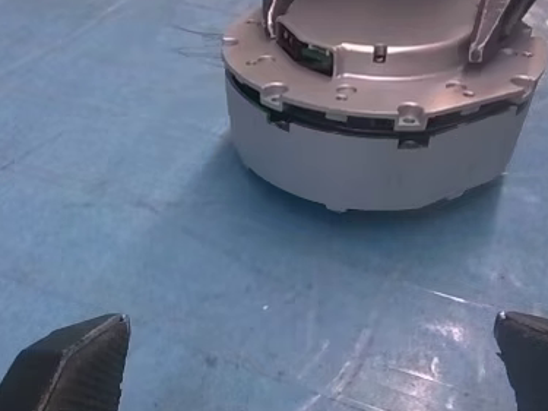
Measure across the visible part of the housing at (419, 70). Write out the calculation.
True size ≈ 8.5 cm
Endpoints: (225, 70), (544, 70)
Size in pixels = 544 - 225 = 319 px
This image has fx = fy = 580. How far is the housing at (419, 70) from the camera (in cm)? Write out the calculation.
Distance from the camera = focal length * true size / size in pixels = 580 * 8.5 / 319 = 15.5 cm
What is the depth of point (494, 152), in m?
0.159
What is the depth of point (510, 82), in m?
0.147
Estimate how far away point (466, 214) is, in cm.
17.7
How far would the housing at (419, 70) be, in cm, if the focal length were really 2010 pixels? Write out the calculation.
Distance from the camera = focal length * true size / size in pixels = 2010 * 8.5 / 319 = 53.6 cm
